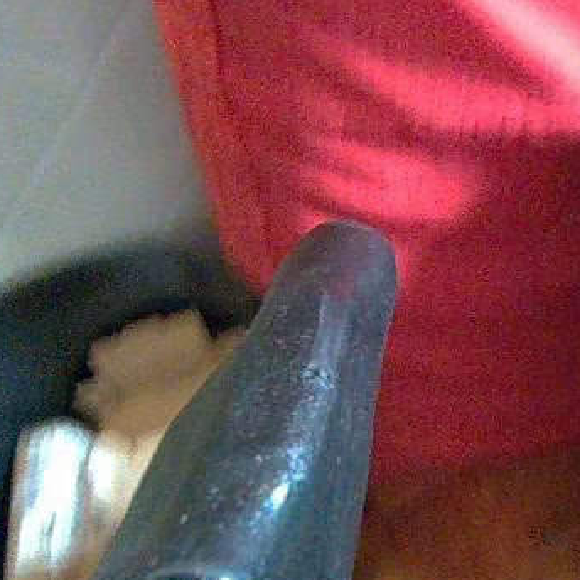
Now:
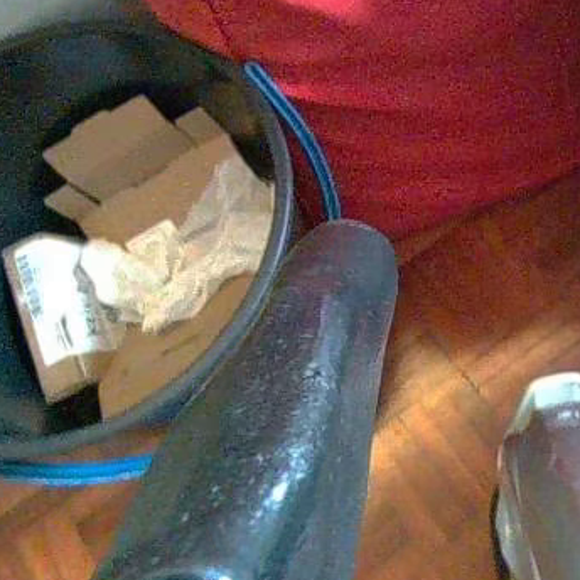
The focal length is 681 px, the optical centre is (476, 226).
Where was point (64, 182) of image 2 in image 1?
[100, 375]
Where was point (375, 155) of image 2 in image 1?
[388, 402]
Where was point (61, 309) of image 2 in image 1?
[53, 507]
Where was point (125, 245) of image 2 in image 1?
[136, 441]
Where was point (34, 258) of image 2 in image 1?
[46, 446]
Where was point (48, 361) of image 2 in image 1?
[19, 565]
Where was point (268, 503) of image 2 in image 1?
on the gripper
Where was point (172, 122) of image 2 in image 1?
[214, 337]
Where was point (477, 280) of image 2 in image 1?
[464, 540]
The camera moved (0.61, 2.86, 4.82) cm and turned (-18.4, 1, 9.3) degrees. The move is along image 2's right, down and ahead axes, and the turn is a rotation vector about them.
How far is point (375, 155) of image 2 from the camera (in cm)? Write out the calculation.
In image 1: (388, 402)
Lens distortion: small
Without the rotation = (388, 402) rotated by (18.4, -1, -9.3) degrees = (390, 193)
Shift in y = 193 − 155 = 38 px
Pixels from centre = 193 − 226 = -33 px
Depth = (focal length × move down − pixels from centre × move ahead) / shift = (681 × 2.86 − (-33) × 4.82) / 38 = (1947.66 − (-159.06)) / 38 = 2106.72 / 38 = 55.4 cm
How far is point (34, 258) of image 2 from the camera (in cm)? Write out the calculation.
In image 1: (46, 446)
Lens distortion: small
Without the rotation = (46, 446) rotated by (18.4, -1, -9.3) degrees = (79, 285)
Shift in x = 79 − 34 = 45 px
Pixels from centre = 79 − 476 = -397 px
Depth = (focal length × move right − pixels from centre × move ahead) / shift = (681 × 0.61 − (-397) × 4.82) / 45 = (415.41 − (-1913.54)) / 45 = 2328.95 / 45 = 51.8 cm
